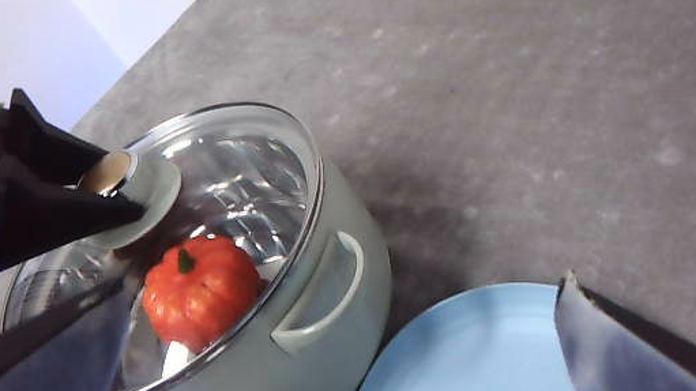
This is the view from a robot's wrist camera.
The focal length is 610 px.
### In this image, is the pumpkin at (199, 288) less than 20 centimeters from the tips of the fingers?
No.

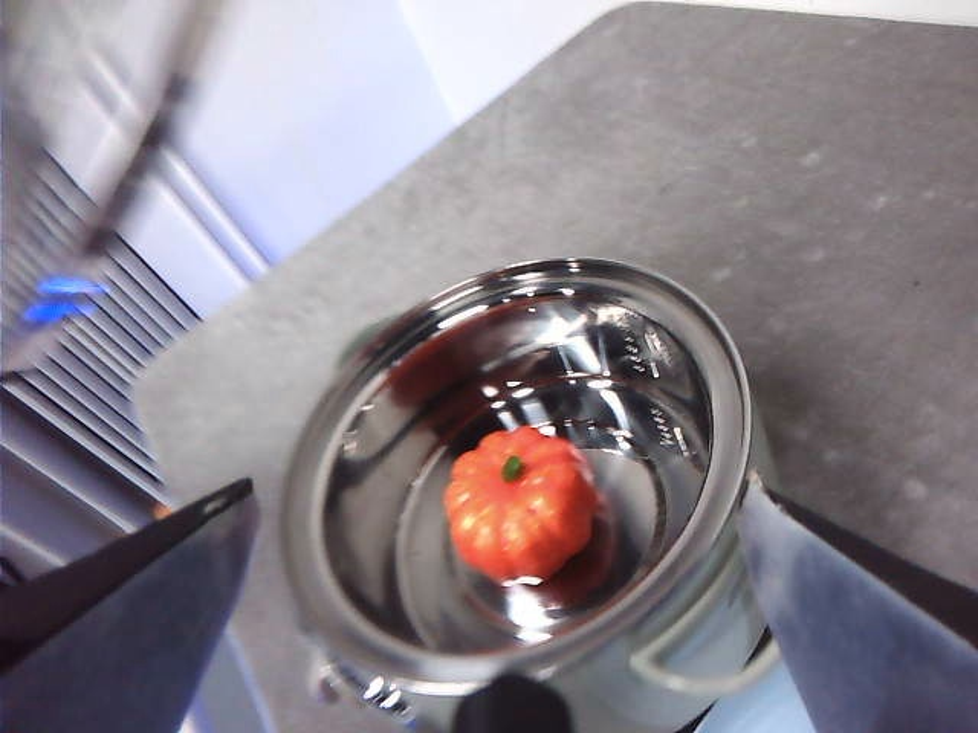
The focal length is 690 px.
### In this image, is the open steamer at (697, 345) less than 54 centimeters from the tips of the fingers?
Yes.

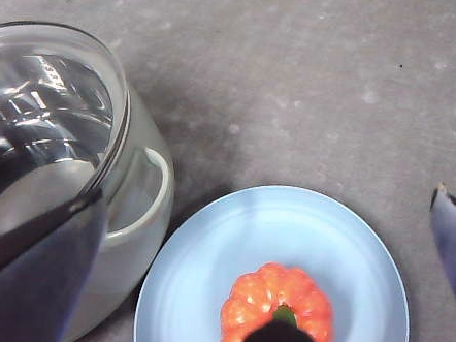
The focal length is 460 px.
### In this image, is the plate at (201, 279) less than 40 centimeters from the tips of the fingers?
Yes.

